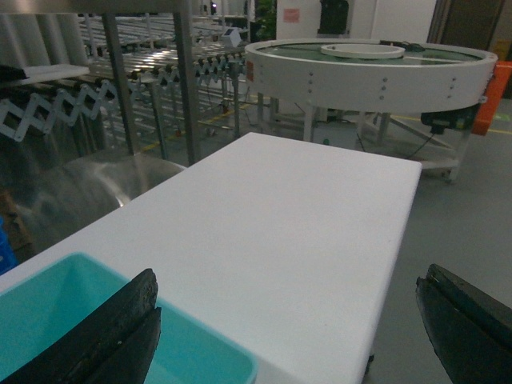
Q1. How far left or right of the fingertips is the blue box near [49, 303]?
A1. left 22.3 centimetres

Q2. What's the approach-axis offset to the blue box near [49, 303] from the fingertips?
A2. 15.3 centimetres

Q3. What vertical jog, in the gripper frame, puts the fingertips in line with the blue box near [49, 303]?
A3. down 18.5 centimetres

